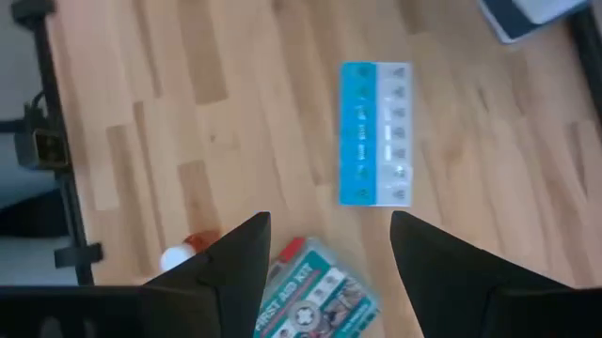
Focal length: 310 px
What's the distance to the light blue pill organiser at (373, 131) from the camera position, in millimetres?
387mm
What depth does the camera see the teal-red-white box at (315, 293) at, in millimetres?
357mm
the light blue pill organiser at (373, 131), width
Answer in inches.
3.6in
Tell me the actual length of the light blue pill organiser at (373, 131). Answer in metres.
0.184m
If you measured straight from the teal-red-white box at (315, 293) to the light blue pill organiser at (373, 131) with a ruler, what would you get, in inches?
8.2in
